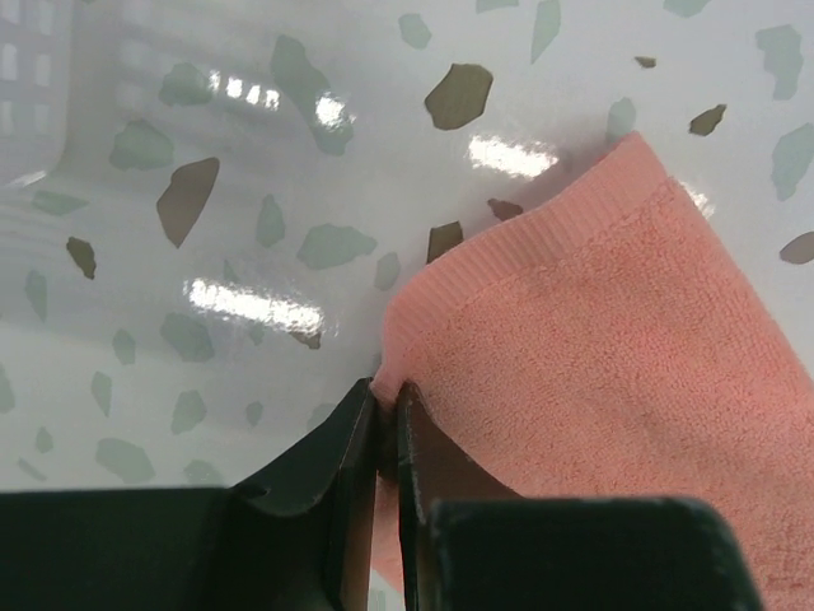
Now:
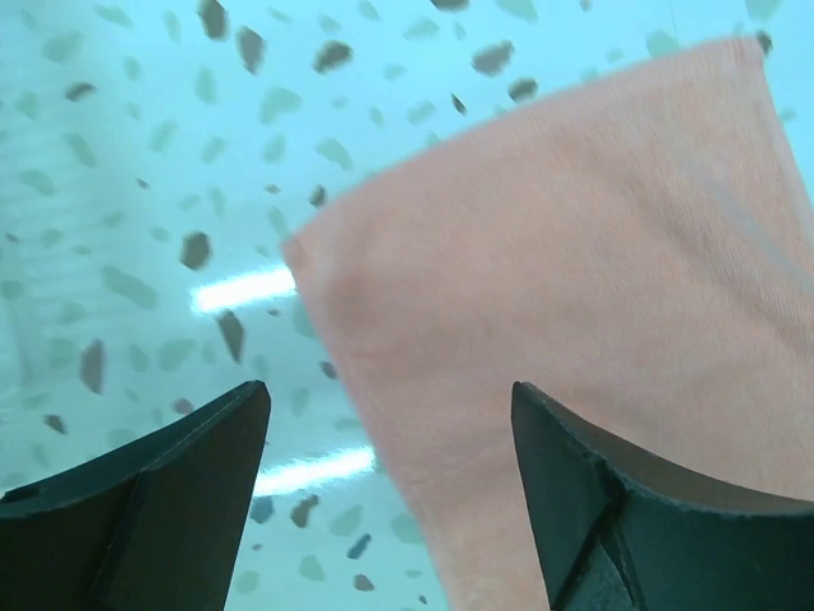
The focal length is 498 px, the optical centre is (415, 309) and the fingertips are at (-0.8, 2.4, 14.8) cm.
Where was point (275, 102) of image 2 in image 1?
out of view
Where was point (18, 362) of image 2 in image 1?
[63, 129]
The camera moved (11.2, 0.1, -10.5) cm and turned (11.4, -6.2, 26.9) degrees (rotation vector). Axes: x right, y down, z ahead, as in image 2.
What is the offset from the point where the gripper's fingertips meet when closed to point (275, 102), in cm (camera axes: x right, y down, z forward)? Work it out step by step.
Same point in image 1: out of view, so can't triangulate
Depth by eye ~ 23.9 cm
Right of the camera = (x - centre x) * depth / focal length = (275 - 415) * 23.9 / 498 = -6.7 cm
Down from the camera = (y - centre y) * depth / focal length = (102 - 309) * 23.9 / 498 = -9.9 cm
Offset = (right, down, depth) - fingertips = (-6.7, -9.9, 23.9) - (-0.8, 2.4, 14.8) = (-5.9, -12.3, 9.1) cm
Is that point where the fingertips would close? no
